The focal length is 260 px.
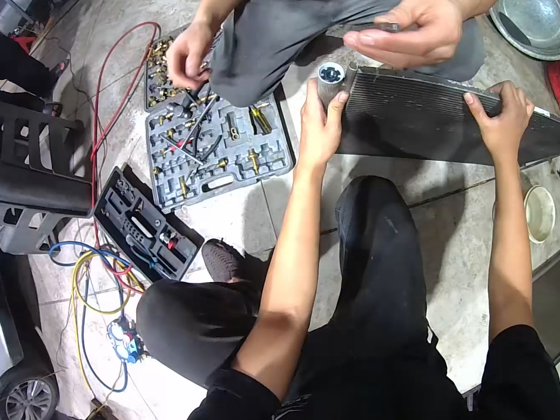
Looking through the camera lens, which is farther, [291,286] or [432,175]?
[432,175]

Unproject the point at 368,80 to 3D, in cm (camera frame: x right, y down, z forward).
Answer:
(11.0, -17.3, 29.5)

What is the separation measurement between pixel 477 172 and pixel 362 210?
21.54 inches

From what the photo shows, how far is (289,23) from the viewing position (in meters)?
0.41

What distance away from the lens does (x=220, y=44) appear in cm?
45.7

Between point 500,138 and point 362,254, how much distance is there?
0.31 meters

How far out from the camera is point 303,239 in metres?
0.37

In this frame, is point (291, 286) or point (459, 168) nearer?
point (291, 286)

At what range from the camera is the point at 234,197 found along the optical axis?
76.0 cm

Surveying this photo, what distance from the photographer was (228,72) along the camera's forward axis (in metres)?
0.44

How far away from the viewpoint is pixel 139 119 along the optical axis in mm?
827

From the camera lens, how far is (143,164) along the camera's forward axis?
2.656 ft

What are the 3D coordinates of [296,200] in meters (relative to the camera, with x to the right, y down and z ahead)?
(0.024, -0.014, 0.374)

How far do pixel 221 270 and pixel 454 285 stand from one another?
2.388ft

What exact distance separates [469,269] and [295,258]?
2.234ft

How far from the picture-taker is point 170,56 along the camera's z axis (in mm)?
326

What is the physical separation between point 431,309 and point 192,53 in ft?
2.97

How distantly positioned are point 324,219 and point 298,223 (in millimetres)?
374

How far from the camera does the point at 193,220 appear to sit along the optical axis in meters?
0.78

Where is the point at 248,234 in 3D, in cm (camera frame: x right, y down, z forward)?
(-9.2, 7.0, 75.1)
